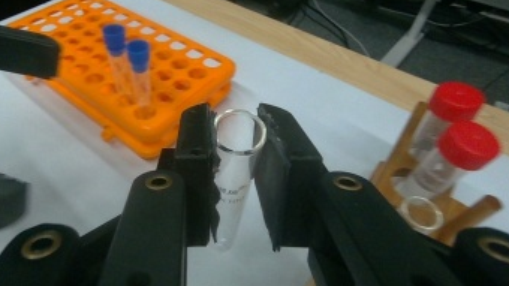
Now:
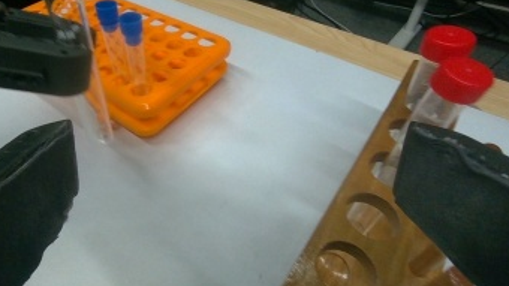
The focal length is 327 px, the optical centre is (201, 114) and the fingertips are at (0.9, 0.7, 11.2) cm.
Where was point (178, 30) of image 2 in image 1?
[184, 47]
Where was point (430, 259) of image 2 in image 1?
out of view
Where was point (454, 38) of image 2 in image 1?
[462, 97]
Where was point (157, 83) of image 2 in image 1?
[163, 103]
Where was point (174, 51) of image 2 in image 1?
[180, 70]
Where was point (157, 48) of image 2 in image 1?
[163, 67]
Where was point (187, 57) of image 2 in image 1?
[193, 79]
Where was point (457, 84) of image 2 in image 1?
[464, 151]
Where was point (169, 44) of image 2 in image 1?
[175, 62]
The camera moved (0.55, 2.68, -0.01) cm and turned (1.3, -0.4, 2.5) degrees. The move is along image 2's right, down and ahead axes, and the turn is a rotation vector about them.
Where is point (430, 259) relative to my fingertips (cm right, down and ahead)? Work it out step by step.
Same point in image 1: out of view, so can't triangulate
Estimated depth: about 13.4 cm
Right of the camera = (x - centre x) * depth / focal length = (430 - 201) * 13.4 / 327 = 9.4 cm
Down from the camera = (y - centre y) * depth / focal length = (259 - 114) * 13.4 / 327 = 5.9 cm
Offset = (right, down, depth) - fingertips = (9.4, 5.9, 13.4) - (0.9, 0.7, 11.2) = (8.5, 5.2, 2.2) cm
Between the fingers? no
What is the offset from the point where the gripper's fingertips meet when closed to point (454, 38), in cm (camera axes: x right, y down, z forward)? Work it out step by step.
Same point in image 1: (462, 97)
Lens distortion: small
With the camera's turn undone = (462, 97) rotated by (-1.3, 0.4, -2.5) degrees = (465, 93)
Shift in y = 93 - 38 = 55 px
Pixels from centre = 93 - 114 = -21 px
Depth = (focal length * move down - pixels from centre * move ahead) / shift = (327 * 2.68 - (-21) * (-0.01)) / 55 = (876.36 - 0.21) / 55 = 876.15 / 55 = 15.9 cm
Right of the camera: about 12.5 cm
Down from the camera: about -3.8 cm
Offset = (right, down, depth) - fingertips = (12.5, -3.8, 15.9) - (0.9, 0.7, 11.2) = (11.6, -4.5, 4.7) cm
Between the fingers? no
